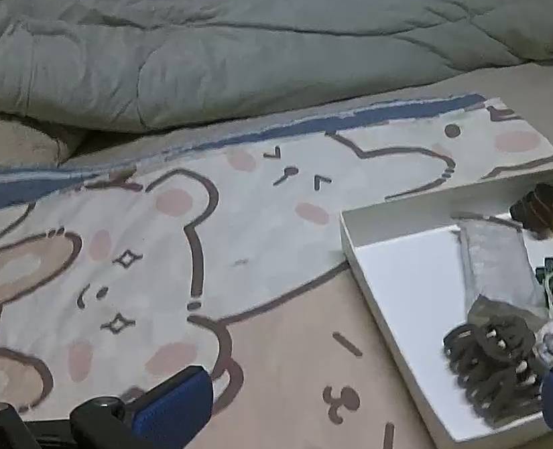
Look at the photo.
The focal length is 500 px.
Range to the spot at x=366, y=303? The camera is 0.448 m from the spot at x=366, y=303.
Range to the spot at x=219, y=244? The camera is 0.541 m from the spot at x=219, y=244.
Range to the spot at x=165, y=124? The camera is 0.811 m from the spot at x=165, y=124.
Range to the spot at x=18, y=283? The camera is 0.537 m from the spot at x=18, y=283.
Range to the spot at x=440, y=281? The camera is 0.451 m from the spot at x=440, y=281.
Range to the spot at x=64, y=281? The camera is 0.532 m from the spot at x=64, y=281.
